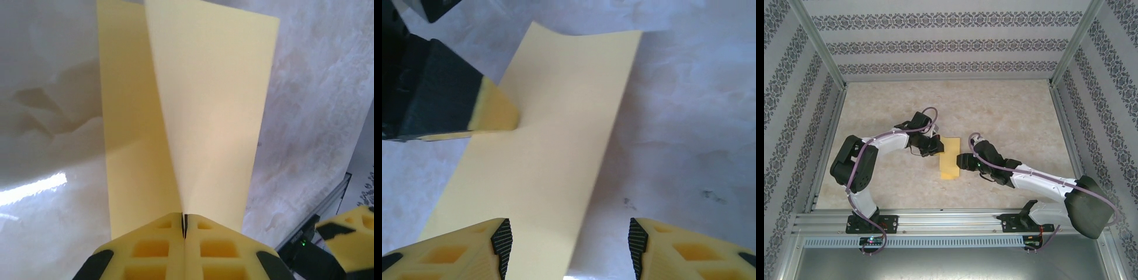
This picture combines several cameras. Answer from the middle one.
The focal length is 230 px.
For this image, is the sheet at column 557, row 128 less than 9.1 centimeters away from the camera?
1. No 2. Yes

1

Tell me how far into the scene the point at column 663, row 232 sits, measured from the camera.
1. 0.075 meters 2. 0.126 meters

1

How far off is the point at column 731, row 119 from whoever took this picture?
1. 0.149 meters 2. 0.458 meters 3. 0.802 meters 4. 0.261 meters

1

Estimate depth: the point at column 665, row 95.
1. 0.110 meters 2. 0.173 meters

2

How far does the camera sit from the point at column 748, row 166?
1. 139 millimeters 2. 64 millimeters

1

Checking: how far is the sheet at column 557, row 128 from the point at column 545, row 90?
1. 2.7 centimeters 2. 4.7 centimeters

2

